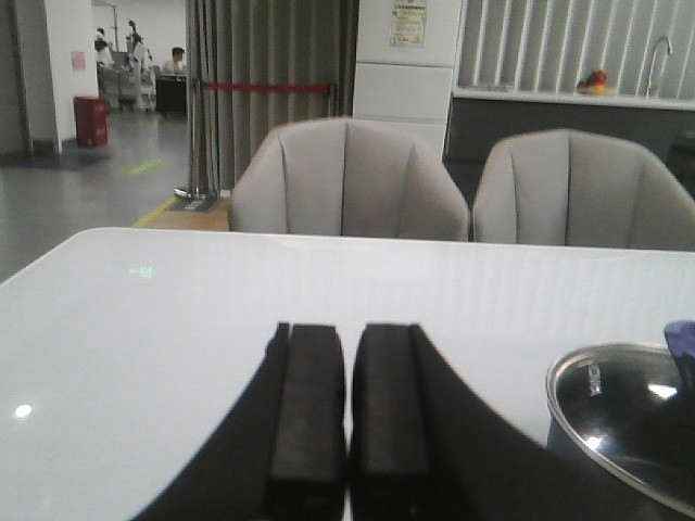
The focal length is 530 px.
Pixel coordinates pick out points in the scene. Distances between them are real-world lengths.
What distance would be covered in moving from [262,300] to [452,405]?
0.576m

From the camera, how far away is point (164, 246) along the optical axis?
0.776m

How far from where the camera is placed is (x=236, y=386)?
1.530ft

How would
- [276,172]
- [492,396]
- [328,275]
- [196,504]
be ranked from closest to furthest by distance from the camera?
1. [196,504]
2. [492,396]
3. [328,275]
4. [276,172]

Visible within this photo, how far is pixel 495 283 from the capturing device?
73.4 cm

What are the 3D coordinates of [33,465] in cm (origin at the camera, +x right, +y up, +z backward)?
(-21.5, -15.6, -36.5)

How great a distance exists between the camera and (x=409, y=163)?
113.2cm

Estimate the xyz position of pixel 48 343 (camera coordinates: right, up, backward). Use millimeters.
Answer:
(-288, -103, -516)

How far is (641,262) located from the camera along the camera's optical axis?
85.9cm

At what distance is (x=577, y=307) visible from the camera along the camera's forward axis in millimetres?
673

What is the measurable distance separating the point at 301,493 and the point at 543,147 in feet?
4.035

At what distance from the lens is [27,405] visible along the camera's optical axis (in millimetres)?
426

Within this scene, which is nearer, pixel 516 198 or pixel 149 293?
pixel 149 293

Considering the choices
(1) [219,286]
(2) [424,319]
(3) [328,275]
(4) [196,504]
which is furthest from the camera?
(3) [328,275]

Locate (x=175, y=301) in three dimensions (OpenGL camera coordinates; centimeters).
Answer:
(-20.1, -7.5, -62.0)

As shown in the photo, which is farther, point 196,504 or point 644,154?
point 644,154

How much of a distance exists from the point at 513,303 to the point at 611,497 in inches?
25.04

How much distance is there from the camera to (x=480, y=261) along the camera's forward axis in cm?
81.9

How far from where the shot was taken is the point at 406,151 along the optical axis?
1141 millimetres

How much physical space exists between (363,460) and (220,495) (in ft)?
0.073

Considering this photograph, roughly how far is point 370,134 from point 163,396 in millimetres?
835

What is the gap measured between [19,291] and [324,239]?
1.422 feet

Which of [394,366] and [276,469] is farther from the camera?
[394,366]
